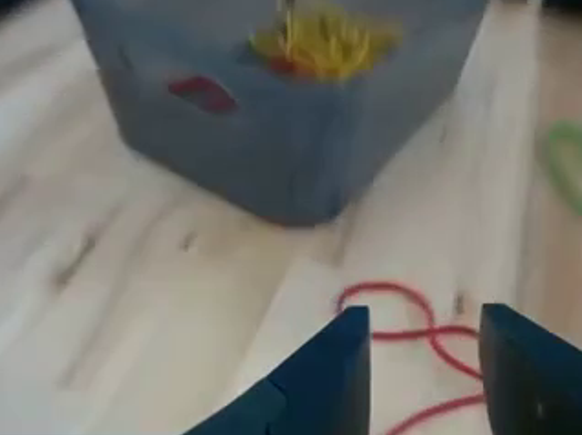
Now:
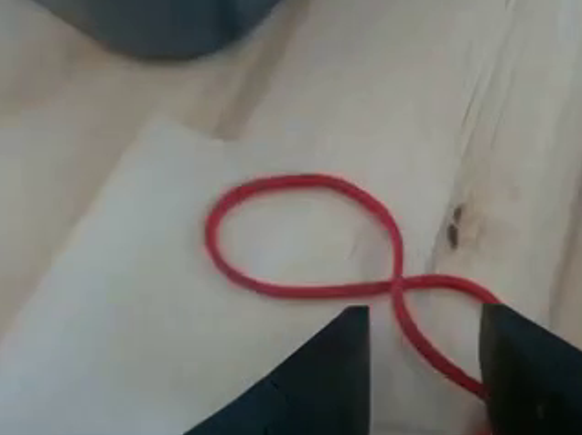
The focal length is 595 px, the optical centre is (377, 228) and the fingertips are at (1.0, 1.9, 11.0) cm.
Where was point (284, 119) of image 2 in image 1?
[364, 256]
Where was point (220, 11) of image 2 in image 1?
[331, 194]
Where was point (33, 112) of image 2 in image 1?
[230, 256]
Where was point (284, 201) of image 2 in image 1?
[368, 297]
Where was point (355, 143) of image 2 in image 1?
[402, 266]
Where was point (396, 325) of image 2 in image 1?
[433, 355]
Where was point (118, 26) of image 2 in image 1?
[276, 209]
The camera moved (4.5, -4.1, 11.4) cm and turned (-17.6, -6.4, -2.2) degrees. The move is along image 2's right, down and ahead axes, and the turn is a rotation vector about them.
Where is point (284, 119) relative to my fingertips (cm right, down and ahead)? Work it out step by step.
In image 1: (364, 256)
Lens distortion: small
Corrected for the turn = (364, 256) rotated by (17.6, 6.4, 2.2) degrees = (434, 70)
Disparity in x = 434 − 284 = 150 px
Pixels from centre = 434 − 377 = 57 px
Depth = (focal length × move right − pixels from centre × move ahead) ÷ disparity = (595 × 4.5 − 57 × 11.4) ÷ 150 = (2677.5 − 649.8) ÷ 150 = 2027.7 ÷ 150 = 13.5 cm
Right of the camera = (x − centre x) × depth ÷ focal length = (284 − 377) × 13.5 ÷ 595 = -2.1 cm
Down from the camera = (y − centre y) × depth ÷ focal length = (119 − 228) × 13.5 ÷ 595 = -2.5 cm
From the fingertips = (right, down, depth) − fingertips = (-2.1, -2.5, 13.5) − (1.0, 1.9, 11.0) = (-3.1, -4.4, 2.5) cm
Between the fingers? no
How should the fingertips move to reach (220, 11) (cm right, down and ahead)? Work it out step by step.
In image 1: (331, 194)
Lens distortion: small
Corrected for the turn = (331, 194) rotated by (17.6, 6.4, 2.2) degrees = (402, 1)
Disparity in x = 402 − 220 = 182 px
Pixels from centre = 402 − 377 = 25 px
Depth = (focal length × move right − pixels from centre × move ahead) ÷ disparity = (595 × 4.5 − 25 × 11.4) ÷ 182 = (2677.5 − 285) ÷ 182 = 2392.5 ÷ 182 = 13.1 cm
Right of the camera = (x − centre x) × depth ÷ focal length = (220 − 377) × 13.1 ÷ 595 = -3.5 cm
Down from the camera = (y − centre y) × depth ÷ focal length = (11 − 228) × 13.1 ÷ 595 = -4.8 cm
From the fingertips = (right, down, depth) − fingertips = (-3.5, -4.8, 13.1) − (1.0, 1.9, 11.0) = (-4.5, -6.7, 2.1) cm
Between the fingers? no
